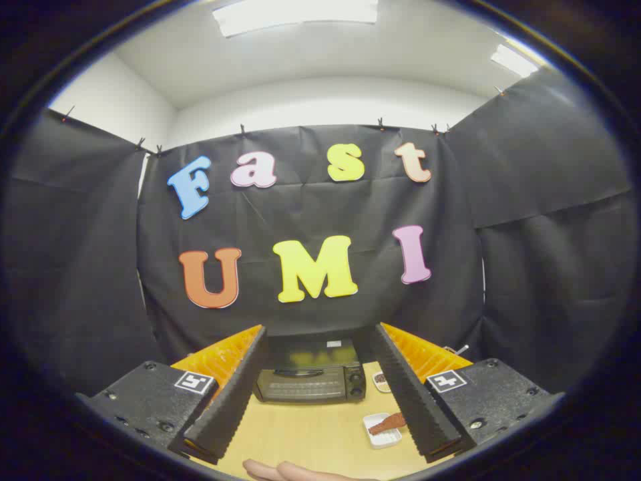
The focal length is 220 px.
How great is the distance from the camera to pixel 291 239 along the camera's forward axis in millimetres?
959

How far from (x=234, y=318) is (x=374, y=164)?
1.121 m

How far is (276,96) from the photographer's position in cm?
124.5

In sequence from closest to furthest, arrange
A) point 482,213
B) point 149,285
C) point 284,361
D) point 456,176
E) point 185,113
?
point 284,361 < point 149,285 < point 482,213 < point 456,176 < point 185,113

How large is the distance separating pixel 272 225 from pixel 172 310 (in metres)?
0.707

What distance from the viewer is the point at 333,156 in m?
1.049

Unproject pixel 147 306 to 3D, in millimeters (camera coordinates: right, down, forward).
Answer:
(-886, 383, 772)

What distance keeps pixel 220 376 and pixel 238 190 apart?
3.398 feet

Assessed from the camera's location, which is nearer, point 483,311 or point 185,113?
point 483,311

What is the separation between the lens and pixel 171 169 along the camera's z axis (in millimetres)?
964

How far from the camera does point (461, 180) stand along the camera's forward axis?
1015mm

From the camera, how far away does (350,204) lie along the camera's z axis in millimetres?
1005

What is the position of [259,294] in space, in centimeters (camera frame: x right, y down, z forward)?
(-26.7, 27.1, 88.5)

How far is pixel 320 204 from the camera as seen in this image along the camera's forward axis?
0.996m

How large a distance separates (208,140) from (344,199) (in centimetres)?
90.5

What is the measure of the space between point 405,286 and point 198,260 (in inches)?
38.18

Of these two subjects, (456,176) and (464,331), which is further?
(456,176)

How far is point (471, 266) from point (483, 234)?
209 millimetres

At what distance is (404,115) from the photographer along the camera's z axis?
1174 mm

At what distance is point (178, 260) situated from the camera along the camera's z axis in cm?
87.8

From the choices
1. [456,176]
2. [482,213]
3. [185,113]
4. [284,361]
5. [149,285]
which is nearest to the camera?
[284,361]

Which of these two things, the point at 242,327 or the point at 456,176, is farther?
the point at 456,176

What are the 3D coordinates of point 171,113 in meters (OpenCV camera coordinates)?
(-1.439, -1.422, 1.293)
